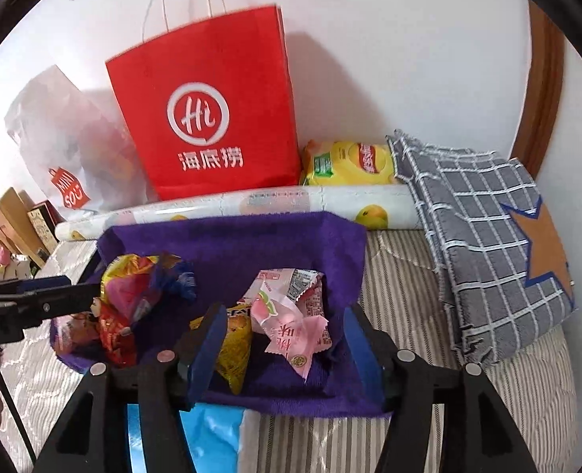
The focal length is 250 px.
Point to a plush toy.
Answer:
(2, 265)

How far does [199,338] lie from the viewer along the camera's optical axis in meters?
0.083

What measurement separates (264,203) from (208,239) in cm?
8.6

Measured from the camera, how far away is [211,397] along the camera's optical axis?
5.54 inches

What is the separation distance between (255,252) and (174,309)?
11.4 cm

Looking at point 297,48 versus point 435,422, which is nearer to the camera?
point 435,422

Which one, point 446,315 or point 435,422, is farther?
point 446,315

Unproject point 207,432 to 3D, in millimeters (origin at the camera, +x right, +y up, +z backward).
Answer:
(-51, -120, -108)

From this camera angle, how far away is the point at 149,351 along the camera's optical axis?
20.0cm

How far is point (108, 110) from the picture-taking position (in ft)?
0.962

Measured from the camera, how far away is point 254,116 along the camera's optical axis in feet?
0.827

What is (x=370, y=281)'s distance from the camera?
25.5cm

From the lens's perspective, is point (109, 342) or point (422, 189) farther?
point (422, 189)

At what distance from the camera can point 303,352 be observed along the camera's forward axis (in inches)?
6.04

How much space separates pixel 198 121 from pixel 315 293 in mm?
238

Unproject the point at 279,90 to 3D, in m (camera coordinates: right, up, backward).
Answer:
(-0.012, 0.154, -0.226)

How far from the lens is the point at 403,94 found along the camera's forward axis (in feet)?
1.025

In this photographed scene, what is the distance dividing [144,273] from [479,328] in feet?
1.092
